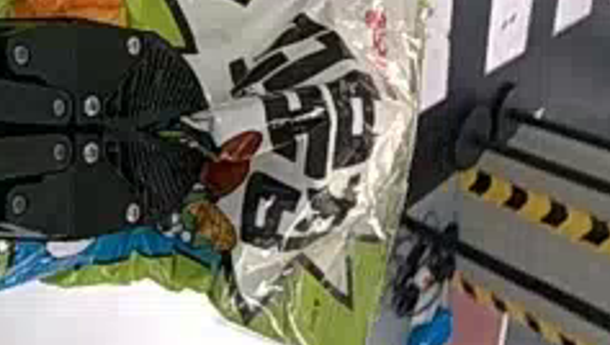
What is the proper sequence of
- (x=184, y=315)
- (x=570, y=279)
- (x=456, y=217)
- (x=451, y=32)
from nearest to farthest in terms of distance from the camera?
(x=184, y=315), (x=451, y=32), (x=570, y=279), (x=456, y=217)

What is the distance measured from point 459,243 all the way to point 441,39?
82.5 centimetres

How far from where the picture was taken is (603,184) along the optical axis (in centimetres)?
212.8

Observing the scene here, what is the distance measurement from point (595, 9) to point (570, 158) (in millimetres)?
1136

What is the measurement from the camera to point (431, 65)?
214.6 cm

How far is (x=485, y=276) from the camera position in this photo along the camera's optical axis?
2789mm

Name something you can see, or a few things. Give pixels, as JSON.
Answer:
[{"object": "snack bag", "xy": [371, 132]}]

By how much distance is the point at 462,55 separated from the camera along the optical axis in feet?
7.509

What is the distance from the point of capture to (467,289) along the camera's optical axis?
2945 millimetres

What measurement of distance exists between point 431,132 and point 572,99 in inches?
69.45

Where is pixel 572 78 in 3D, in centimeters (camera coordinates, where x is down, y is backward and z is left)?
(-60.5, -339.8, -173.4)

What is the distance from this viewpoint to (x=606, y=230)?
2.230m

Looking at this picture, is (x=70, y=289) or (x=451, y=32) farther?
(x=451, y=32)

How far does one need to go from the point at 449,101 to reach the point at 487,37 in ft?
1.166

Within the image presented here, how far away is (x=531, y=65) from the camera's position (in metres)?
2.853

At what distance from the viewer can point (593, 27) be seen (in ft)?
10.983

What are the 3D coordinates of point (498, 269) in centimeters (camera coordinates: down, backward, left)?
(30.3, -171.4, -60.6)

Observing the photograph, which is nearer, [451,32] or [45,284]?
[45,284]
